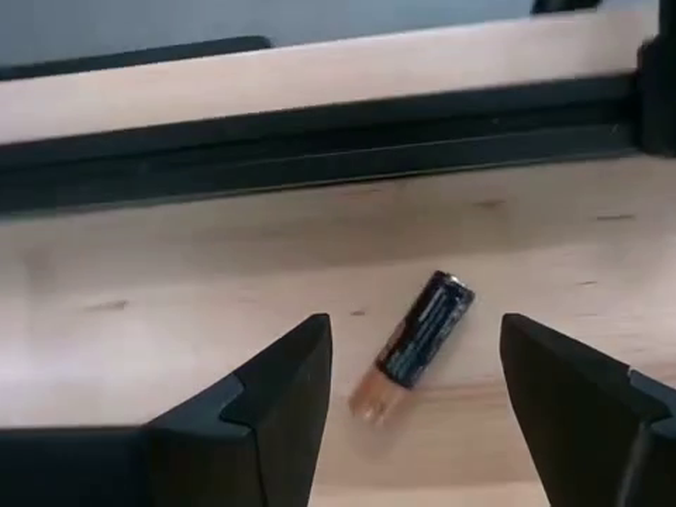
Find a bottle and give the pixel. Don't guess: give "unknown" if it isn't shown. unknown
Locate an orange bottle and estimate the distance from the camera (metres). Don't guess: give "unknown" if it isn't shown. unknown
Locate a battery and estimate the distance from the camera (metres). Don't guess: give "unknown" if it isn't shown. (414, 345), 0.13 metres
